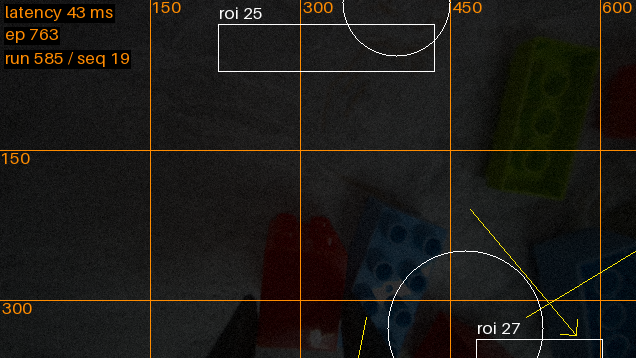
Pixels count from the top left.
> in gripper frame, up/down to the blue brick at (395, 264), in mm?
up: 4 millimeters
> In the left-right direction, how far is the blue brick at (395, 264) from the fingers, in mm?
right: 44 millimeters
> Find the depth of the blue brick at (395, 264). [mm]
~108 millimeters
